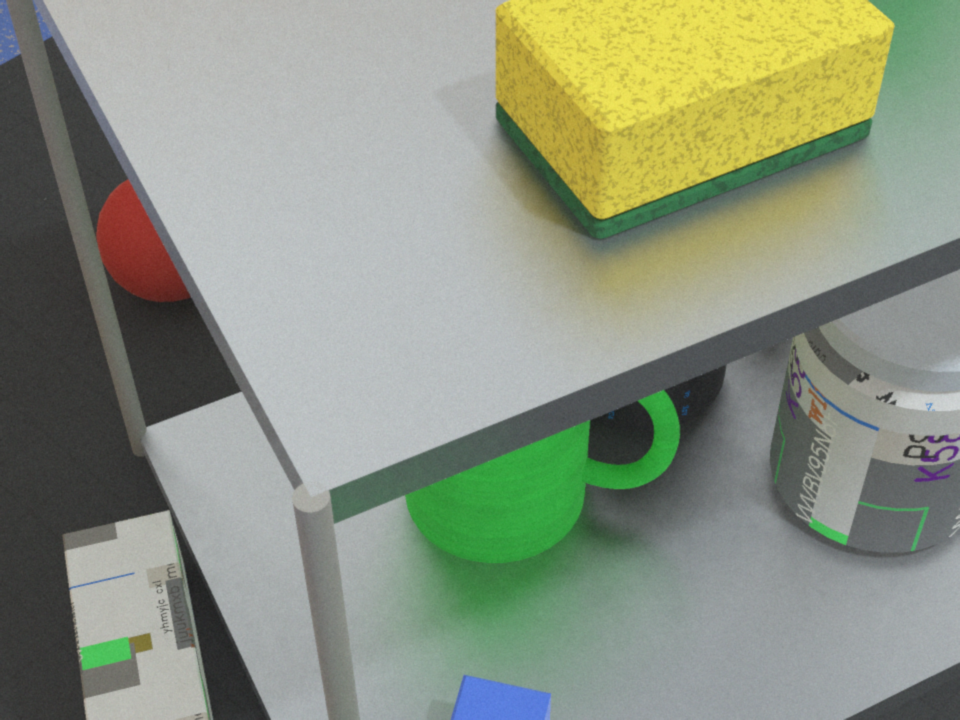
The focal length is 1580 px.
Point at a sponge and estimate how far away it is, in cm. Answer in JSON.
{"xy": [681, 94], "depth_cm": 38.4}
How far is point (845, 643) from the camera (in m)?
0.632
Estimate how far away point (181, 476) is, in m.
0.690
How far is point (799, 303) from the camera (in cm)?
39.1
